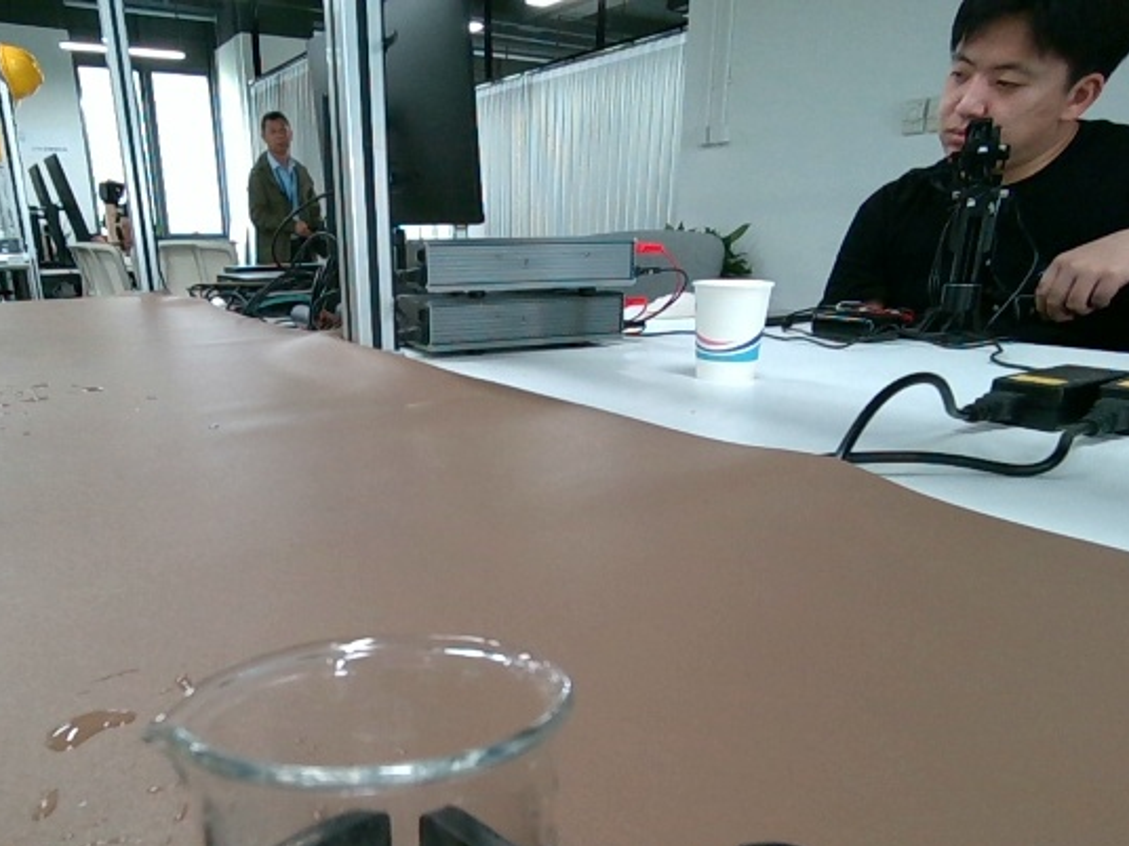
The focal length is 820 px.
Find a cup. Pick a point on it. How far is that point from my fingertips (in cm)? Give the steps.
Where the fingertips would meet: at (412, 805), depth ~ 16.4 cm
Cup: at (369, 777), depth ~ 9.5 cm
Ahead = object depth - fingertip depth = 9.5 - 16.4 = -6.9 cm
Right of the fingertips ~ 0.0 cm
Down from the fingertips ~ -2.8 cm
Distance = sqrt(ahead**2 + right**2 + down**2) = sqrt((-6.9)**2 + 0.0**2 + (-2.8)**2) = 7.4 cm
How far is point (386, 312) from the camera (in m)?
0.782
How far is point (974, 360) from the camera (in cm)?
81.3
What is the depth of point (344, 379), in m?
0.689
